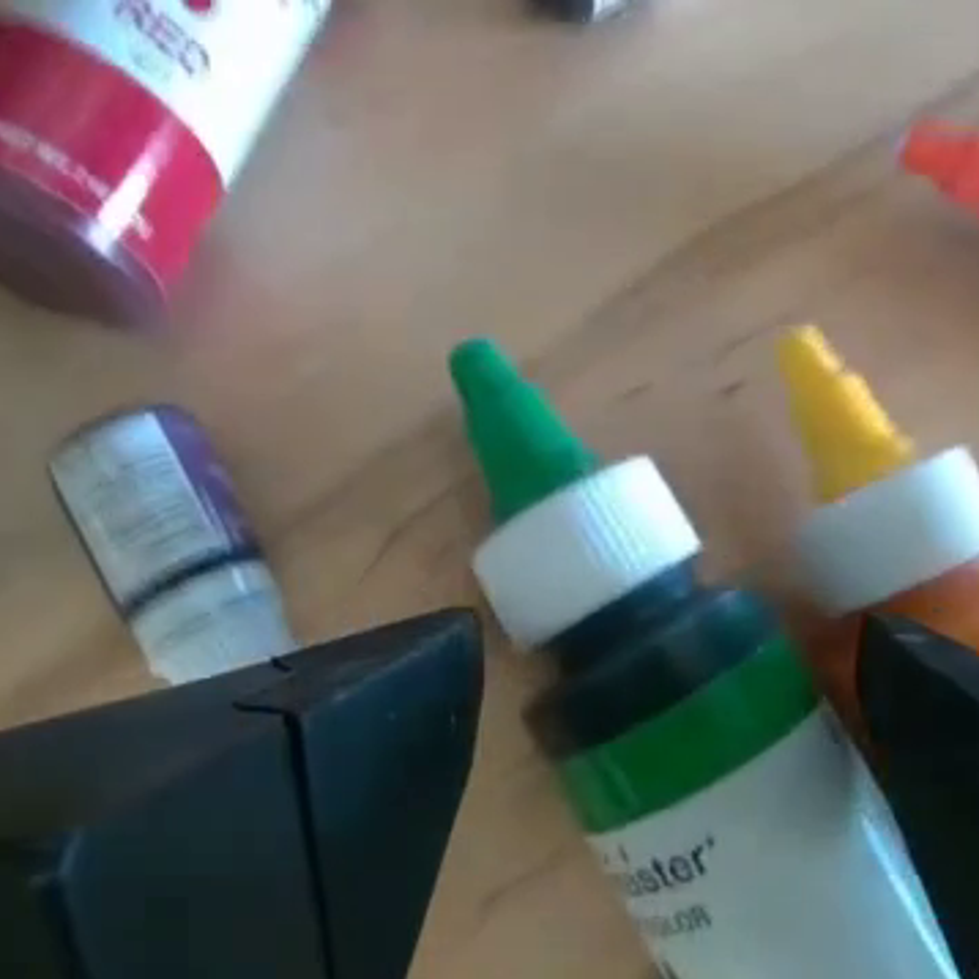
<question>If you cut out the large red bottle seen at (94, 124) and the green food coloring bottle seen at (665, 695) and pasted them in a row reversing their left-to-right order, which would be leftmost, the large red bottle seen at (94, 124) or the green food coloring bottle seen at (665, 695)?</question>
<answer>the green food coloring bottle</answer>
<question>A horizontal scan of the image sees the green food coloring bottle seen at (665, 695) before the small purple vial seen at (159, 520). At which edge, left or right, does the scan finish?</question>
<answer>left</answer>
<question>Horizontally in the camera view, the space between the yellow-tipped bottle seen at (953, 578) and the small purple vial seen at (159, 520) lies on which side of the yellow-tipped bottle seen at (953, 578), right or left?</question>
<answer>left</answer>
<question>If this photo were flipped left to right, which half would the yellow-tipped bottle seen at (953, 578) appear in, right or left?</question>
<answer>left</answer>
